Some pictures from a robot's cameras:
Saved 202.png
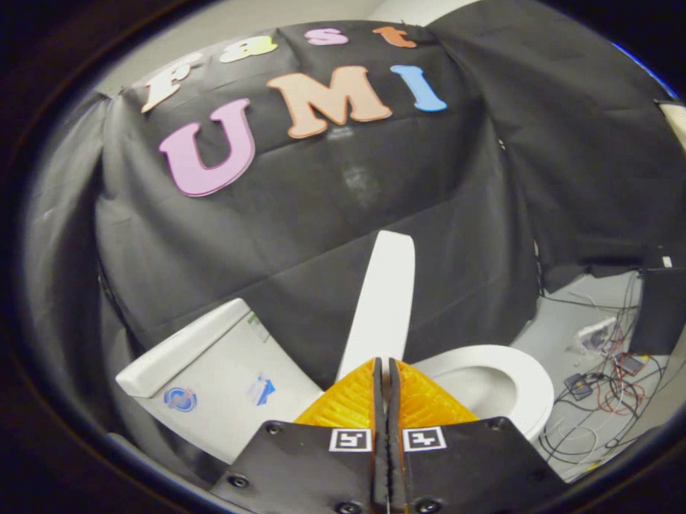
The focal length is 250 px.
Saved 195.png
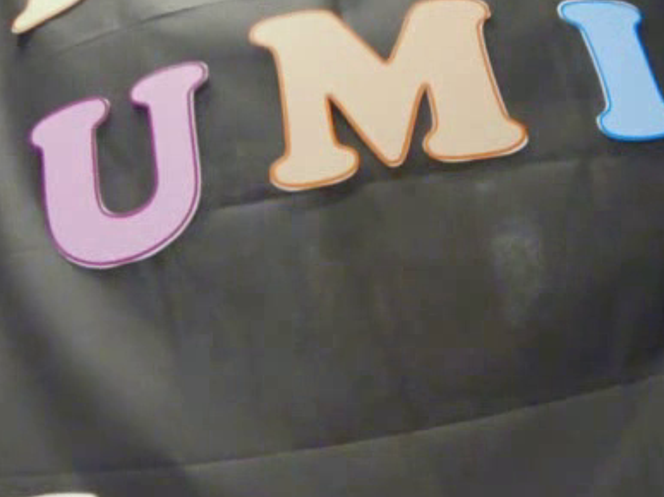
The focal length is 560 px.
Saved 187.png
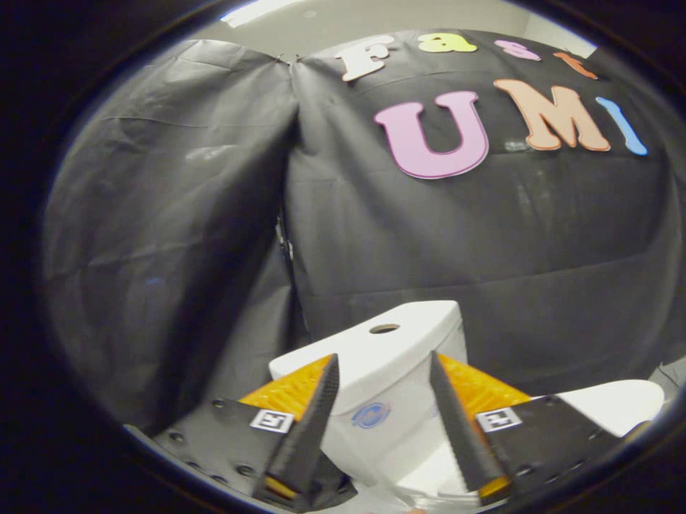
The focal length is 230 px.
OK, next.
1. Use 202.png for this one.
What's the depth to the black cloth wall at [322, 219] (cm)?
approx. 61.6 centimetres
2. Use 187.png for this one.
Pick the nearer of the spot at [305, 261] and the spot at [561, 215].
the spot at [561, 215]
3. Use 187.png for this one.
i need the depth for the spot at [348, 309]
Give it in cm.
approx. 63.4 centimetres
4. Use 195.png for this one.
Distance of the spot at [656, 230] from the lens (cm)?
approx. 66.9 centimetres
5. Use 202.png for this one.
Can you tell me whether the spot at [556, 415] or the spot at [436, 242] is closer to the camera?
the spot at [556, 415]
